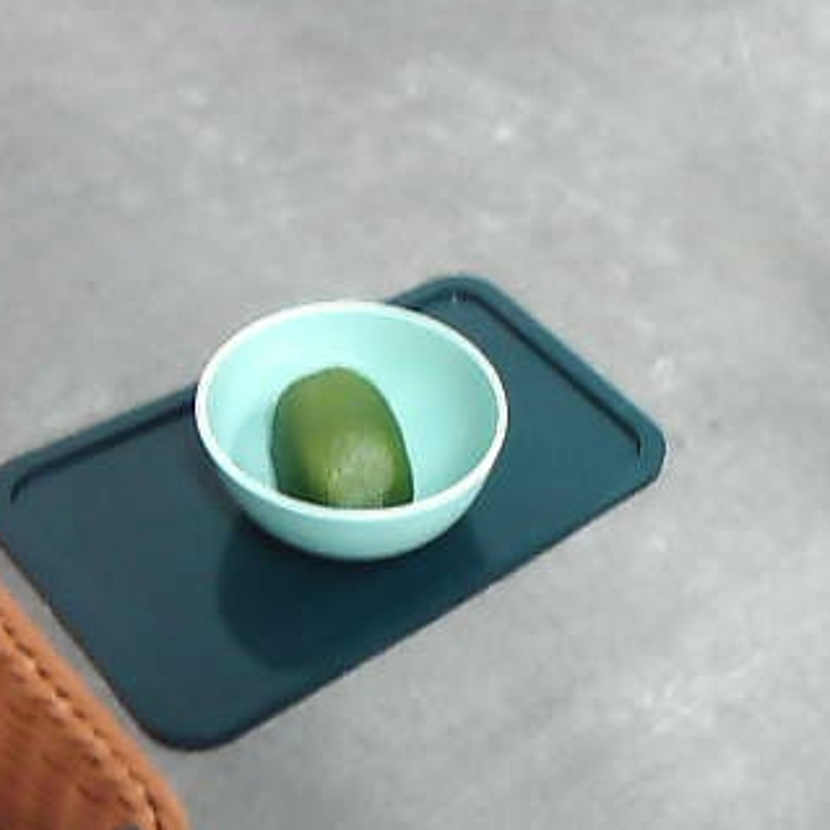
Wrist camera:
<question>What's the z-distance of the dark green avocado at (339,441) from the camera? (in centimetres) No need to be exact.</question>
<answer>47</answer>
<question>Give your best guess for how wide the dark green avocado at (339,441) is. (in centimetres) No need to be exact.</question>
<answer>5</answer>
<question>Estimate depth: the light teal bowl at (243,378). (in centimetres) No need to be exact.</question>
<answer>49</answer>
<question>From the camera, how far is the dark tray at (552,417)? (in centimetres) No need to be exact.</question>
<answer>56</answer>
